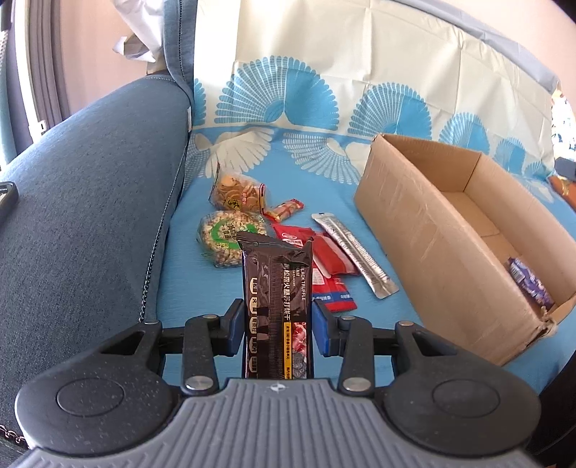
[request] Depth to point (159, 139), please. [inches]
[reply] 12.2 inches
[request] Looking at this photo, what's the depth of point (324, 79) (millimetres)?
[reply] 508 millimetres
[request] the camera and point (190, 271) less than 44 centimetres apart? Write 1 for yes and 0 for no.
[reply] 1
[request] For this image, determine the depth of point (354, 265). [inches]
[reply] 13.0 inches
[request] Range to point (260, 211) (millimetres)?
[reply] 367 millimetres
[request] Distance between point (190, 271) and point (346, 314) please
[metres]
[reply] 0.187 metres
